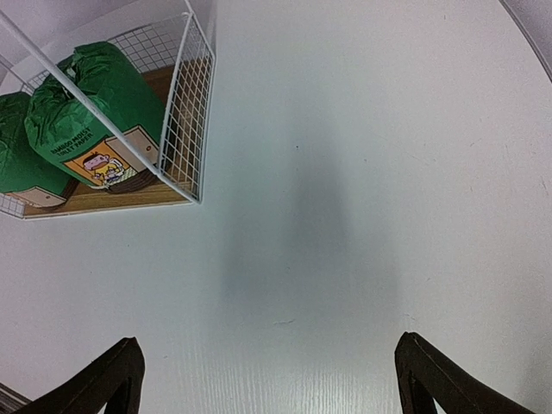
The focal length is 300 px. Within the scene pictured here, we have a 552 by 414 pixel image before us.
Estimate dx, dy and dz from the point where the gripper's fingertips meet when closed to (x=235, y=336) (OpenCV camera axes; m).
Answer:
(-0.029, 0.062, 0.150)

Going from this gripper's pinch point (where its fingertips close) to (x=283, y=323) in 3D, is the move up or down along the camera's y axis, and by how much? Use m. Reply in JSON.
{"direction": "down", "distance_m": 0.046}

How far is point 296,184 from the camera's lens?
274 millimetres

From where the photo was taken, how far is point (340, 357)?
0.732 feet

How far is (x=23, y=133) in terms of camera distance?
22.0cm

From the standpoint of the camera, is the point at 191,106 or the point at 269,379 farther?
the point at 191,106

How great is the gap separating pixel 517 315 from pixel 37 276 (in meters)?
0.553

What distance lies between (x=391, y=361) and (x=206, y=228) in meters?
0.206

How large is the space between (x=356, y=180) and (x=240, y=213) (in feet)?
0.368

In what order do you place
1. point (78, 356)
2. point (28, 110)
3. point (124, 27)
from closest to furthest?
point (28, 110), point (78, 356), point (124, 27)

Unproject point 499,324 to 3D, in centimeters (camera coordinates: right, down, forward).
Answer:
(21.0, 10.7, 20.0)

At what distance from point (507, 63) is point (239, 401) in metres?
0.496

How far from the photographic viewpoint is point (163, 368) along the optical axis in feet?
0.805

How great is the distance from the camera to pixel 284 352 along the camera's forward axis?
0.764 ft

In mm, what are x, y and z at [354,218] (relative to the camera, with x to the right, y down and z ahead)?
(74, 10, 255)

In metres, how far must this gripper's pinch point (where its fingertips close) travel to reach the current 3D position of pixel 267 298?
0.158

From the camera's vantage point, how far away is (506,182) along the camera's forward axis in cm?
23.3

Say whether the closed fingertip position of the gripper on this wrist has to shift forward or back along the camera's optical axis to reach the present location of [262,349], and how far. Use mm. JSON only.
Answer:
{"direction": "forward", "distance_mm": 143}

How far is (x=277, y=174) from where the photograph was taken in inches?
11.04

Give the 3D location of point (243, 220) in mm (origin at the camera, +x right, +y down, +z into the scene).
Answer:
(-24, 12, 273)

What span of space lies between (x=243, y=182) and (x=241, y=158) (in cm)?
2.6

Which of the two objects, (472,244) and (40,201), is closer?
(472,244)

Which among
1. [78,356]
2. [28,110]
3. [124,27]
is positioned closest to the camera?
[28,110]

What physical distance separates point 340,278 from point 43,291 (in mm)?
360

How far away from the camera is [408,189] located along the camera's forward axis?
0.252m

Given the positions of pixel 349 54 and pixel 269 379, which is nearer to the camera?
pixel 269 379

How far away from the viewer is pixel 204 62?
0.337 m
